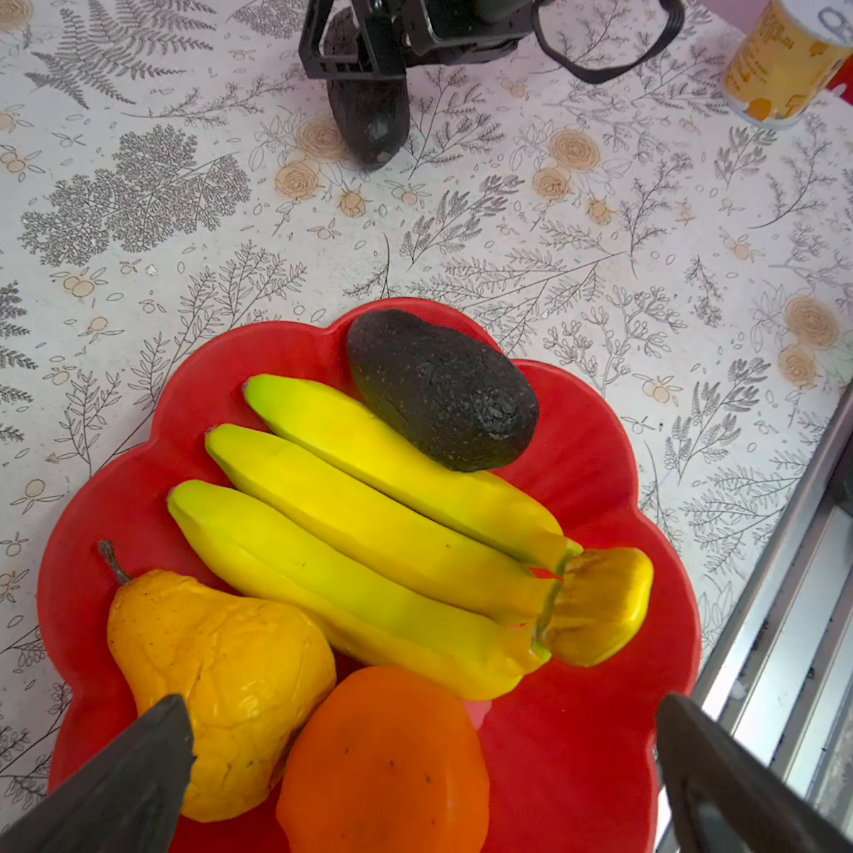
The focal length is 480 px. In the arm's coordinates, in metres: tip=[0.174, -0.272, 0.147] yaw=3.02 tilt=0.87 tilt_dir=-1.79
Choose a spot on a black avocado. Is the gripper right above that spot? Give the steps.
Black avocado: at (369, 104)
Spot straight below the gripper: (409, 678)
Offset right in the picture ≈ -0.027 m
Offset up in the picture ≈ 0.283 m
Picture right, in the arm's axes = (cos(yaw), sin(yaw)) = (cos(3.02), sin(3.02)) = (-0.993, 0.121)
Picture up, in the arm's axes = (-sin(yaw), cos(yaw)) = (-0.121, -0.993)
Move = offset right × picture right + offset up × picture up = -0.027 × (-0.993, 0.121) + 0.283 × (-0.121, -0.993) = (-0.007, -0.284) m
Goal = tip + move = (0.174, -0.272) + (-0.007, -0.284) = (0.167, -0.556) m
Length of the move = √((-0.007)² + (-0.284)²) = 0.284 m
Lined up (within 0.02 m)? 0.284 ≥ 0.02, so no
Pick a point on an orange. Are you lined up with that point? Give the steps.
Orange: at (388, 783)
Spot straight below the gripper: (409, 678)
Offset right in the picture ≈ -0.007 m
Offset up in the picture ≈ -0.026 m
Picture right, in the arm's axes = (cos(yaw), sin(yaw)) = (cos(3.02), sin(3.02)) = (-0.993, 0.121)
Picture up, in the arm's axes = (-sin(yaw), cos(yaw)) = (-0.121, -0.993)
Move = offset right × picture right + offset up × picture up = -0.007 × (-0.993, 0.121) + (-0.026) × (-0.121, -0.993) = (0.010, 0.025) m
Goal = tip + move = (0.174, -0.272) + (0.010, 0.025) = (0.184, -0.247) m
Length of the move = √(0.010² + 0.025²) = 0.027 m
Lined up (within 0.02 m)? 0.027 ≥ 0.02, so no
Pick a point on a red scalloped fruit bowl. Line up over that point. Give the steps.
Red scalloped fruit bowl: at (569, 736)
Spot straight below the gripper: (409, 678)
Offset right in the picture ≈ 0.068 m
Offset up in the picture ≈ -0.023 m
Picture right, in the arm's axes = (cos(yaw), sin(yaw)) = (cos(3.02), sin(3.02)) = (-0.993, 0.121)
Picture up, in the arm's axes = (-sin(yaw), cos(yaw)) = (-0.121, -0.993)
Move = offset right × picture right + offset up × picture up = 0.068 × (-0.993, 0.121) + (-0.023) × (-0.121, -0.993) = (-0.065, 0.031) m
Goal = tip + move = (0.174, -0.272) + (-0.065, 0.031) = (0.109, -0.241) m
Length of the move = √((-0.065)² + 0.031²) = 0.072 m
Lined up before the move (within 0.02 m)? 0.072 ≥ 0.02, so no
